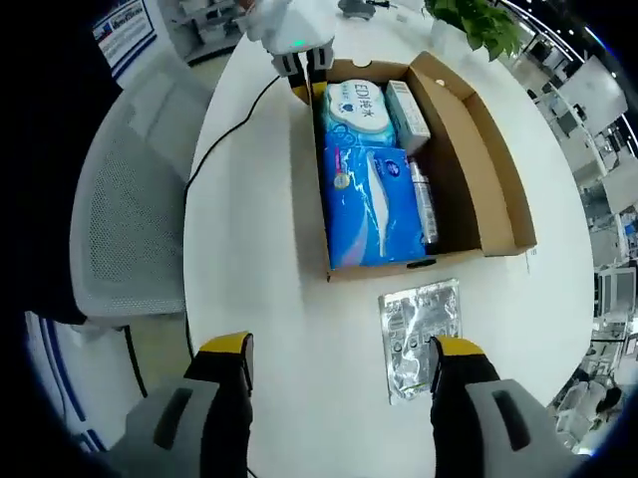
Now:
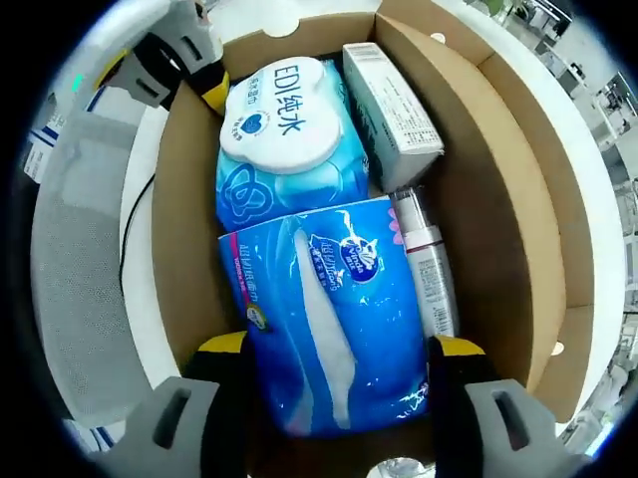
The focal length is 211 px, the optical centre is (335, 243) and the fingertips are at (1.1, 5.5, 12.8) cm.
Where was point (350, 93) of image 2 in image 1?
[388, 106]
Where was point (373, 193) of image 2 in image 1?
[398, 148]
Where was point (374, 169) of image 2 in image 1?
[397, 142]
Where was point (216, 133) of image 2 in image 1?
[313, 107]
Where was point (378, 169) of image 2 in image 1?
[399, 142]
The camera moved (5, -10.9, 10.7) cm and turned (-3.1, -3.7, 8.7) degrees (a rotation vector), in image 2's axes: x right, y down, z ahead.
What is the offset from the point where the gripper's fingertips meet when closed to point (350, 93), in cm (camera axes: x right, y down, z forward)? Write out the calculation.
Same point in image 1: (388, 106)
Lens distortion: too large to triangulate
Depth by eye ≈ 13.5 cm
Right of the camera ≈ 1.2 cm
Down from the camera ≈ -11.9 cm
Offset = (right, down, depth) - fingertips = (1.2, -11.9, 13.5) - (1.1, 5.5, 12.8) = (0.1, -17.4, 0.7) cm
Between the fingers? no
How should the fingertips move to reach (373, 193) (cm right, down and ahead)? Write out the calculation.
Same point in image 1: (398, 148)
Lens distortion: too large to triangulate
Depth by eye ≈ 15.1 cm
Right of the camera = (x - centre x) · depth / focal length = (373 - 335) · 15.1 / 211 = 2.7 cm
Down from the camera = (y - centre y) · depth / focal length = (193 - 243) · 15.1 / 211 = -3.6 cm
Offset = (right, down, depth) - fingertips = (2.7, -3.6, 15.1) - (1.1, 5.5, 12.8) = (1.6, -9.1, 2.3) cm
Between the fingers? no
